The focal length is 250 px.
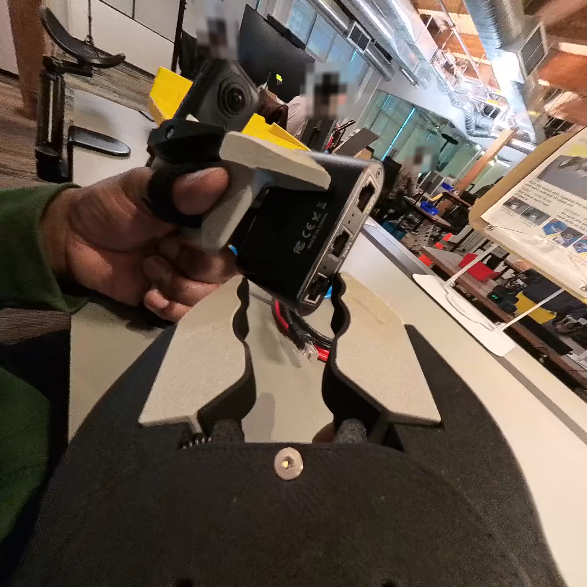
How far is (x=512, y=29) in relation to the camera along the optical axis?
282.2cm

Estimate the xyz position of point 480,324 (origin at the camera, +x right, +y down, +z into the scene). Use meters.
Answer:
(0.405, 0.066, 0.532)

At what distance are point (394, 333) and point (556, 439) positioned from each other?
445mm

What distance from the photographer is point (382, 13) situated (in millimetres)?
4371

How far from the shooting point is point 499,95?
461.1 centimetres

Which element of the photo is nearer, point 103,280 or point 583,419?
point 103,280

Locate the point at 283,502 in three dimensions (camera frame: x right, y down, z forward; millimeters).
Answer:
(-2, 38, 45)

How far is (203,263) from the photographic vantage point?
156mm

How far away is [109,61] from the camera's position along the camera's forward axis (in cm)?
42.4

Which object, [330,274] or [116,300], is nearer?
[330,274]

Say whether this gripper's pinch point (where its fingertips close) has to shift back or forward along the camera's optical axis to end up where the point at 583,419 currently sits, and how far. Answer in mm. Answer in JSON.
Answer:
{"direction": "forward", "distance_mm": 277}

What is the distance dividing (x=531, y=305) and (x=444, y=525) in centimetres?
193.0

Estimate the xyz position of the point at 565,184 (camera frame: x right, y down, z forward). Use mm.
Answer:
(527, -211, 477)

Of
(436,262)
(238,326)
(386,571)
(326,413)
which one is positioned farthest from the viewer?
(436,262)

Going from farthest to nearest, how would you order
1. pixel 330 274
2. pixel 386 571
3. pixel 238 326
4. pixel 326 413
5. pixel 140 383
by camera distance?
pixel 326 413
pixel 330 274
pixel 238 326
pixel 140 383
pixel 386 571

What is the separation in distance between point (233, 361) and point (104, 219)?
0.132 m

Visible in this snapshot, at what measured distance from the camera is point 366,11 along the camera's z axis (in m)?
4.359

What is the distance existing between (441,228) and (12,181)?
5.563 metres

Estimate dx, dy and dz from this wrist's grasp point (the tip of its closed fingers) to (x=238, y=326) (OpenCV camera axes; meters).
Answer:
(-0.021, 0.021, -0.047)

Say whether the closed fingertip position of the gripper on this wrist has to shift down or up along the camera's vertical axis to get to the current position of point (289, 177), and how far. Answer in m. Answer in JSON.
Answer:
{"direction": "up", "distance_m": 0.043}

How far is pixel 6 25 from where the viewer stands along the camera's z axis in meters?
2.179

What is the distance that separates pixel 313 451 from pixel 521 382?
0.540 meters

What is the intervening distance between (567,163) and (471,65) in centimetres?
648.5

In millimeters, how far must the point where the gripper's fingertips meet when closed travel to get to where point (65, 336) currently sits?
356

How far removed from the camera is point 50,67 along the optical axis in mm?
355

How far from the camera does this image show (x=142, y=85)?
13.475ft

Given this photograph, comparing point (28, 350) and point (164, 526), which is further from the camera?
point (28, 350)
